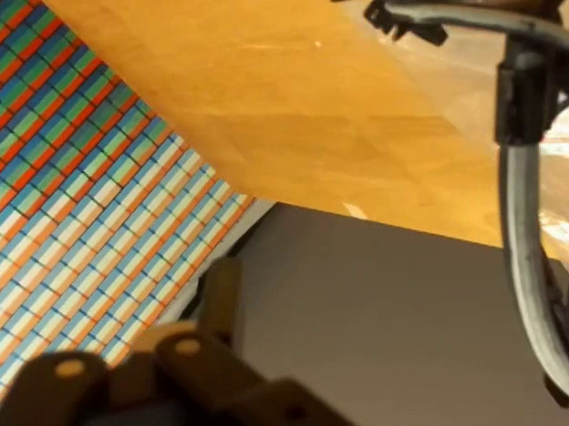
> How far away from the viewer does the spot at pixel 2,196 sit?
Roughly 997 mm from the viewpoint.
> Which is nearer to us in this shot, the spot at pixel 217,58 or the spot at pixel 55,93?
The spot at pixel 217,58 is closer to the camera.
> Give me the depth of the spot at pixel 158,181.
That's 1084 mm.
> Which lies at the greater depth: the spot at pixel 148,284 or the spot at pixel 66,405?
The spot at pixel 148,284 is deeper.
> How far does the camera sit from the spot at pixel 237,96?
I'd estimate 646 mm.
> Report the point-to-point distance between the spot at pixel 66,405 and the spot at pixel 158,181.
Estimated: 1005 mm.
